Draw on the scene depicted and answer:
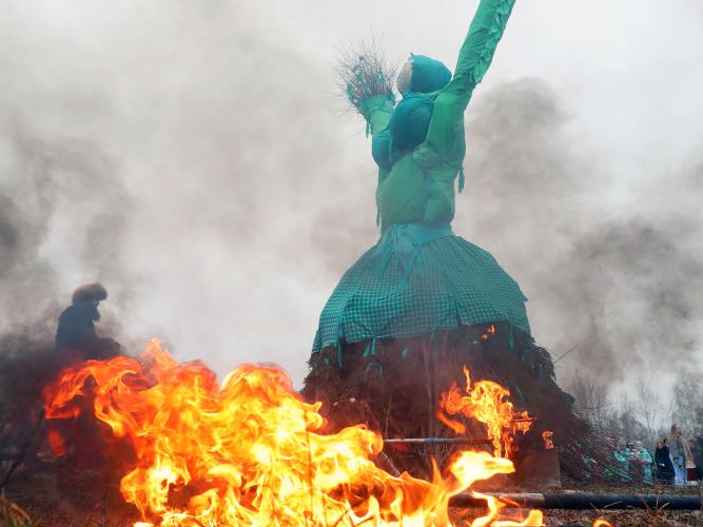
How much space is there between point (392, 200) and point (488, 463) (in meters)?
4.83

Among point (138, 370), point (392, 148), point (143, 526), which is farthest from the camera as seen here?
point (392, 148)

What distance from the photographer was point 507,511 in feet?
17.5

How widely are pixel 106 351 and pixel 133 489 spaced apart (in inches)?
163

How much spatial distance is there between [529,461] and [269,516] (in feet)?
16.2

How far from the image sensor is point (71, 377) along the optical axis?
658 cm

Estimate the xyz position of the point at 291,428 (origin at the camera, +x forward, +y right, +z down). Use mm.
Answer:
(4434, -415, 1154)

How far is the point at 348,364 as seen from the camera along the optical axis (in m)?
8.18

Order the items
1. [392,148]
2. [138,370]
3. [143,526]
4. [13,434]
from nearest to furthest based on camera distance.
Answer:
[143,526] → [138,370] → [13,434] → [392,148]

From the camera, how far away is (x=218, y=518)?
157 inches

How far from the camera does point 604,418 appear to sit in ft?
36.7

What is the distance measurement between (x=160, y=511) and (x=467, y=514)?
2.41m

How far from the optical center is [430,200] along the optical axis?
8.47 metres

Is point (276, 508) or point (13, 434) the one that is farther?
point (13, 434)

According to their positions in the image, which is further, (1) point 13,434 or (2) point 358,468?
(1) point 13,434

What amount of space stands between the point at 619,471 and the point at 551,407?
2.40 meters

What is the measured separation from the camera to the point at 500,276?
823 cm

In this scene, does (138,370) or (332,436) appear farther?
(138,370)

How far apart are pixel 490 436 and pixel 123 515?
13.2 feet

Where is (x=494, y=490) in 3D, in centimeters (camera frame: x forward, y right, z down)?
(647, 149, 235)

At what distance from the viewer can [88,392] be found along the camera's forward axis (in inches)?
266

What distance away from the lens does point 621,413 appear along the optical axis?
42.7 m

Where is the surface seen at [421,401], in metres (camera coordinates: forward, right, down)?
(7.86, 0.89, 1.73)
